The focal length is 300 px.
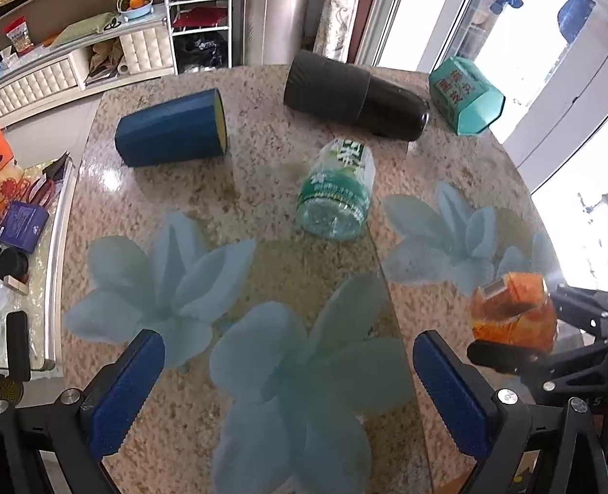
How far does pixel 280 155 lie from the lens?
32.7 centimetres

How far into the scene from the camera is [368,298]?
10.63 inches

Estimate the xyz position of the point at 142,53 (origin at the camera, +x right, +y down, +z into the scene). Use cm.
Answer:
(-88.2, -107.4, 121.0)

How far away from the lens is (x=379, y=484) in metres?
0.197

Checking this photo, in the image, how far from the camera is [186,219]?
10.92 inches

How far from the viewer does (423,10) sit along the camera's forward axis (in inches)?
45.01

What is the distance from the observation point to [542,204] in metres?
0.636

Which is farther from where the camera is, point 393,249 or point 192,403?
point 393,249

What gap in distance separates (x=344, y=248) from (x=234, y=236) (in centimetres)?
10.6

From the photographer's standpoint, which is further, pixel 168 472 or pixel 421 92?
pixel 421 92

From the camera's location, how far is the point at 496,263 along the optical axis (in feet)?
1.019

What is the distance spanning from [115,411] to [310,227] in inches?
9.05

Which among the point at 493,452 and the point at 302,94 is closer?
the point at 493,452

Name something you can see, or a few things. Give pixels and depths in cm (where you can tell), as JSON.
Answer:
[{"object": "cluttered side table", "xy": [39, 288], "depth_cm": 48.0}, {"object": "green-labelled clear cup", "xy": [337, 189]}, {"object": "blue cup", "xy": [172, 127], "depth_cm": 25.2}, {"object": "black cylinder", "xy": [355, 95], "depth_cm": 30.5}, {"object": "teal hexagonal box", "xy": [467, 95], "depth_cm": 33.7}, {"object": "flower-patterned tabletop", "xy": [251, 264], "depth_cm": 26.8}]

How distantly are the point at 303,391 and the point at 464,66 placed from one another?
47.2 cm

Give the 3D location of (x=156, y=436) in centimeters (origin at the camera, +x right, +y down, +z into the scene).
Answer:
(-12.2, 15.9, 19.0)

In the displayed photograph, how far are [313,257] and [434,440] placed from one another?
8.52 inches

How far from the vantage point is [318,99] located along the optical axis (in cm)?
31.5
